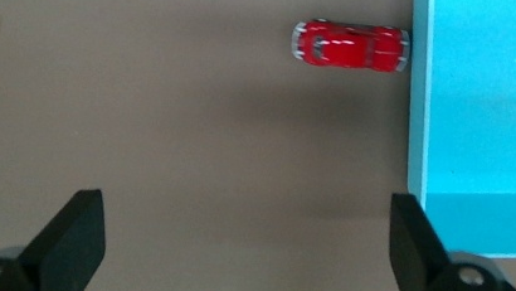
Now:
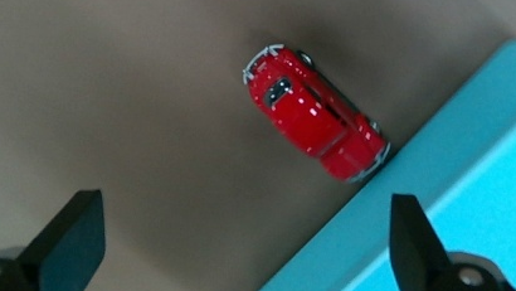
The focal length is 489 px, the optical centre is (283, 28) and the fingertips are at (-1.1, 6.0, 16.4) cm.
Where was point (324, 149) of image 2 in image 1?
[368, 58]
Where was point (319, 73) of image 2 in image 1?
[333, 23]
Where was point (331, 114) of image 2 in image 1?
[356, 35]
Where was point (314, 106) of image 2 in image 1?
[345, 39]
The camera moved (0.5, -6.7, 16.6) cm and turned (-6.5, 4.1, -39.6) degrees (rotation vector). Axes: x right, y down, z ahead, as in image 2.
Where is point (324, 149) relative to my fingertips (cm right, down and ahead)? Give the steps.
Match in image 1: (368, 58)
Lens distortion: small
Without the rotation = (368, 58) rotated by (6.5, -4.1, 39.6) degrees = (315, 42)
Shift in y = 42 - 149 = -107 px
Pixels from centre = 42 - 28 = 14 px
Depth = (focal length × move down - pixels from centre × move ahead) / shift = (489 × (-6.7) - 14 × 16.6) / (-107) = (-3276.3 - 232.4) / (-107) = -3508.7 / (-107) = 32.8 cm
Right of the camera = (x - centre x) × depth / focal length = (324 - 283) × 32.8 / 489 = 2.8 cm
Down from the camera = (y - centre y) × depth / focal length = (149 - 28) × 32.8 / 489 = 8.1 cm
Offset = (right, down, depth) - fingertips = (2.8, 8.1, 32.8) - (-1.1, 6.0, 16.4) = (3.9, 2.1, 16.4) cm
Is that point where the fingertips would close? no
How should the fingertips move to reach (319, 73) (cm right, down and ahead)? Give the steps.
Match in image 1: (333, 23)
Lens distortion: small
Without the rotation = (333, 23) rotated by (6.5, -4.1, 39.6) degrees = (311, -7)
Shift in y = -7 - 73 = -80 px
Pixels from centre = -7 - 28 = -35 px
Depth = (focal length × move down - pixels from centre × move ahead) / shift = (489 × (-6.7) - (-35) × 16.6) / (-80) = (-3276.3 - (-581)) / (-80) = -2695.3 / (-80) = 33.7 cm
Right of the camera = (x - centre x) × depth / focal length = (319 - 283) × 33.7 / 489 = 2.5 cm
Down from the camera = (y - centre y) × depth / focal length = (73 - 28) × 33.7 / 489 = 3.1 cm
Offset = (right, down, depth) - fingertips = (2.5, 3.1, 33.7) - (-1.1, 6.0, 16.4) = (3.6, -2.9, 17.3) cm
Is that point where the fingertips would close? no
